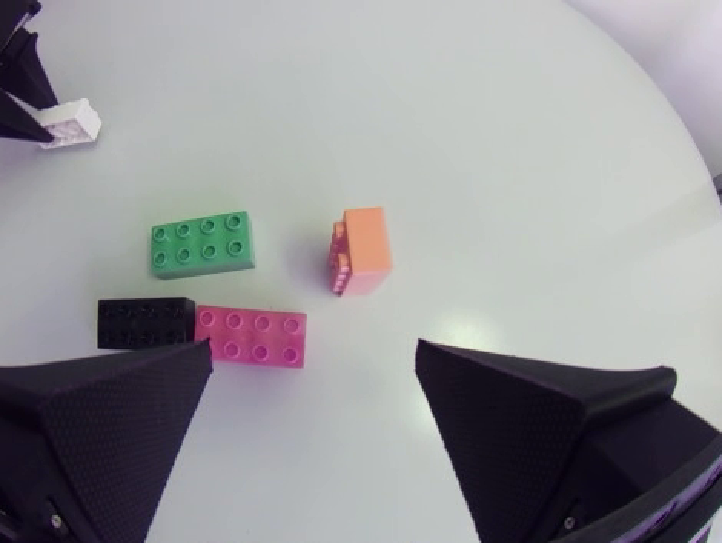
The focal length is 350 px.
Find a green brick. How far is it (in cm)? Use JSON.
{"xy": [205, 245], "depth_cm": 20.0}
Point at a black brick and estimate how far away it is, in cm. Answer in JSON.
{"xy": [145, 322], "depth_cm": 18.7}
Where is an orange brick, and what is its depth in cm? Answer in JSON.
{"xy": [364, 251], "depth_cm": 15.6}
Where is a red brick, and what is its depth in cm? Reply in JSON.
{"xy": [251, 334], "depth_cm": 18.7}
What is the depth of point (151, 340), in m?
0.183
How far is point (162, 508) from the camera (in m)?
0.172
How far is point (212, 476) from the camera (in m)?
0.181
